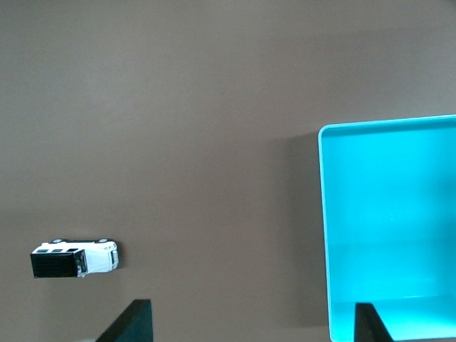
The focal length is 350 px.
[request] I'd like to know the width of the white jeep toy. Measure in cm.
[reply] About 6.0 centimeters, judging by the image.
